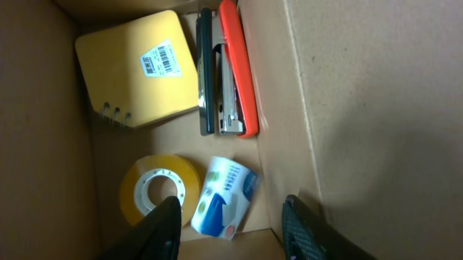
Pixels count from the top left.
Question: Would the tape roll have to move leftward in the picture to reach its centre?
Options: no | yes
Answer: no

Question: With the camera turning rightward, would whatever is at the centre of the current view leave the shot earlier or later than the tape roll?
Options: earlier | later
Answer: later

